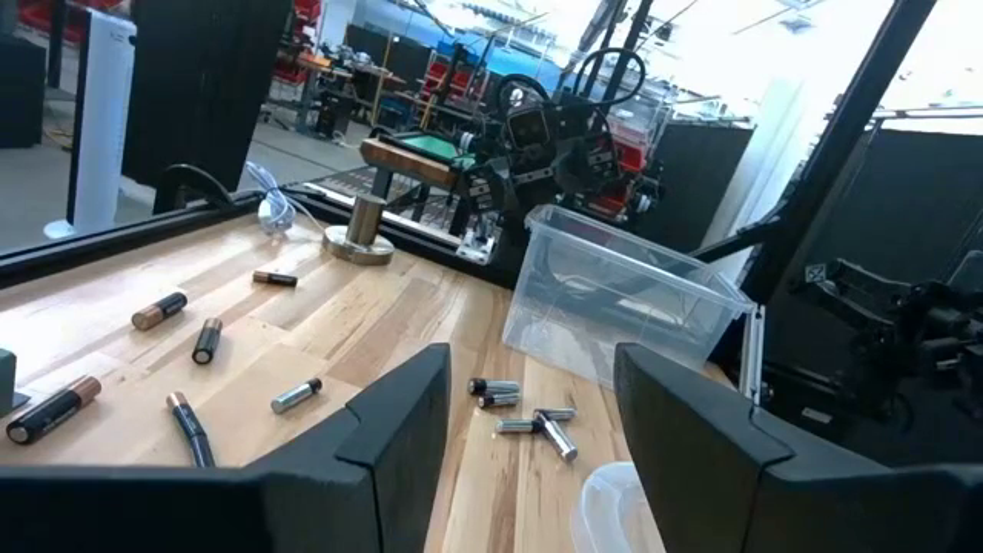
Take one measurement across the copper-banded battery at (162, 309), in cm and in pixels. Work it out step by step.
Actual span ~ 4.6 cm
Opposite edges: (133, 325), (185, 298)
Apparent span = sqrt((185 - 133)**2 + (325 - 298)**2) = 59 px
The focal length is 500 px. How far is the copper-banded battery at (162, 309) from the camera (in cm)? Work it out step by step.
Depth = focal length * actual span / apparent span = 500 * 4.6 / 59 = 39.0 cm
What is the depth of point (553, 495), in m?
0.370
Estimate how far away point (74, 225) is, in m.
2.177
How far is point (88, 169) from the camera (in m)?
2.064
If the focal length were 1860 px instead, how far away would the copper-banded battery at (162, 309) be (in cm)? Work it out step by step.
Depth = focal length * actual span / apparent span = 1860 * 4.6 / 59 = 145.0 cm
